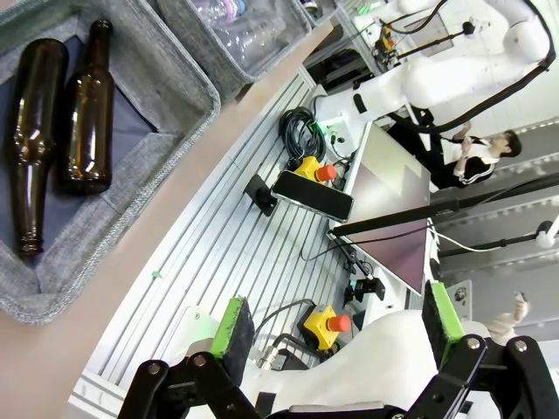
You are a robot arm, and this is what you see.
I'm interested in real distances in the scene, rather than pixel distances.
Q1. Give an estimate of the distance between the spot at pixel (39, 203) and the spot at pixel (17, 137). Use a full sentence.
A1. As the crow flies, the spot at pixel (39, 203) to the spot at pixel (17, 137) is 0.060 m.

Q2. Looking at this photo, what's the depth of the spot at pixel (189, 193)? Use a full sentence.
A2. The picture puts the spot at pixel (189, 193) at a depth of 0.379 m.

Q3. The spot at pixel (530, 279) or the spot at pixel (39, 203), farther from camera? Use a full sentence.
A3. Checking the spot at pixel (530, 279) against the spot at pixel (39, 203), the farther from the camera turns out to be the spot at pixel (530, 279).

Q4. What is the depth value of the spot at pixel (17, 137)? Use a full sentence.
A4. The z-distance from the camera to the spot at pixel (17, 137) is 0.190 m.

